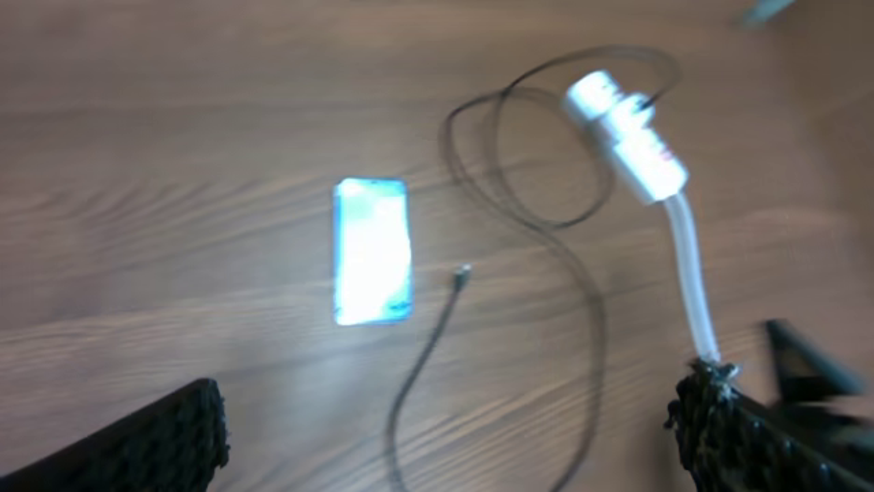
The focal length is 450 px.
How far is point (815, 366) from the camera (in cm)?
38.1
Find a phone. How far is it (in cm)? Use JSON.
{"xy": [372, 230], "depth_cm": 49.1}
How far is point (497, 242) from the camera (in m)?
0.54
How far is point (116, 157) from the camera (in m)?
0.44
